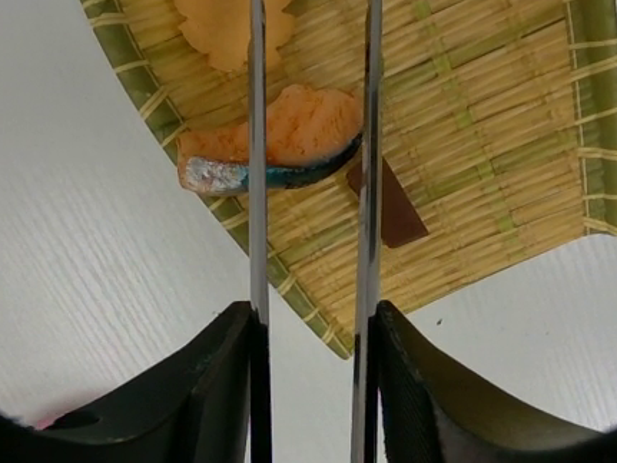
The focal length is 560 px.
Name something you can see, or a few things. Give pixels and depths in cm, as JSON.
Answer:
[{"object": "brown bar", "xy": [392, 207], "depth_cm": 20.7}, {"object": "salmon slice", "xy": [272, 142], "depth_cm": 20.4}, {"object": "yellow woven tray", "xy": [486, 72], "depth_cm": 21.3}]

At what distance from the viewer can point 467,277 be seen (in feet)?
0.743

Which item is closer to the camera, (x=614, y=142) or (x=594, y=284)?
(x=614, y=142)

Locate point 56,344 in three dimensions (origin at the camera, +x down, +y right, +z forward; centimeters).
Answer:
(5.3, -11.7, 25.8)

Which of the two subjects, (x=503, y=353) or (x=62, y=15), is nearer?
(x=62, y=15)

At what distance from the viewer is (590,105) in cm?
20.3

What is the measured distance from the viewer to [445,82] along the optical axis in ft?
0.712

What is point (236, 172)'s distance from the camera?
20.1 cm

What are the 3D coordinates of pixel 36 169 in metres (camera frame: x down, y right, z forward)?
(-0.026, -0.115, 0.236)

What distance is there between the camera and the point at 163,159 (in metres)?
0.236

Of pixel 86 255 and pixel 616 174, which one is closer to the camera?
pixel 616 174

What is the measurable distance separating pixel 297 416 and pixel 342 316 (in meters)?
0.074

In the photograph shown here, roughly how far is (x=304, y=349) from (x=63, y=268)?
0.115 meters

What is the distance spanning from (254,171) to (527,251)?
113 millimetres

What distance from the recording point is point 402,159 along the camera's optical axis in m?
0.223

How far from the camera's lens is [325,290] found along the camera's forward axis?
224mm

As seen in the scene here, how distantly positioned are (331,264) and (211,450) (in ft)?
0.453

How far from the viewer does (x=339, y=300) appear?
8.89 inches
